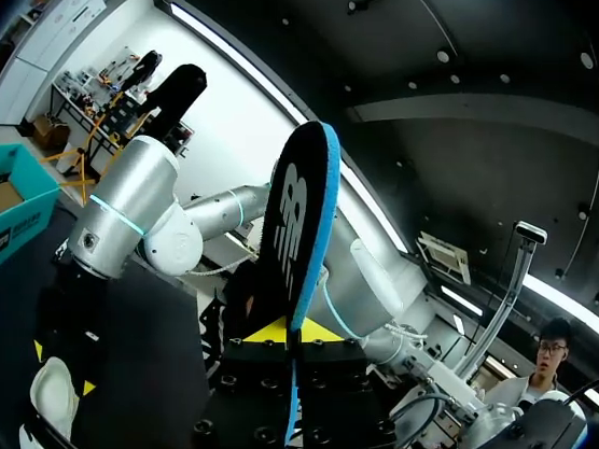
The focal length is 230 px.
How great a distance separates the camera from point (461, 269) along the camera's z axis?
2.976m

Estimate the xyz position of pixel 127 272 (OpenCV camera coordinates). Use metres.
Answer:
(-0.627, 0.173, 0.645)

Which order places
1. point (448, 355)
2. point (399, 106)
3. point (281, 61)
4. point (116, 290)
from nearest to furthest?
point (116, 290), point (399, 106), point (281, 61), point (448, 355)

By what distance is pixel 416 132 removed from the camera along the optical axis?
8.633ft

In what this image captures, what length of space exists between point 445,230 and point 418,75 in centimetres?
300.5

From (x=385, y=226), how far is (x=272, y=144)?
8.664 feet

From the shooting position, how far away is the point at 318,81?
2727mm

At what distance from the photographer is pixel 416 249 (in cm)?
449.0

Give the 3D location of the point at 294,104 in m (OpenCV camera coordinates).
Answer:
(-0.058, -1.585, 2.724)

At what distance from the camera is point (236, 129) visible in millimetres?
2843

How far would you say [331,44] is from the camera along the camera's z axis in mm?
2231

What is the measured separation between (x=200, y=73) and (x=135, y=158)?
201.4 cm

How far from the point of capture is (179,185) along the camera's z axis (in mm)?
2691

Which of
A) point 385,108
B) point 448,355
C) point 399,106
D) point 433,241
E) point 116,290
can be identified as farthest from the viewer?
point 448,355

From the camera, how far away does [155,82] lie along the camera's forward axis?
84.38 inches

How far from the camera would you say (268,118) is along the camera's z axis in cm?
299.5

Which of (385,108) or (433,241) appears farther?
(433,241)

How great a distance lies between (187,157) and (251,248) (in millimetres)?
1505

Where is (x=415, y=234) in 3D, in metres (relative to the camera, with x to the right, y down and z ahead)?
(2.457, 0.193, 4.391)

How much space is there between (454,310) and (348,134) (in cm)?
546.3

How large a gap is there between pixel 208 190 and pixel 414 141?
294.9 cm

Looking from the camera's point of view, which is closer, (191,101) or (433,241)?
(191,101)

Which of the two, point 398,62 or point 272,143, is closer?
point 398,62
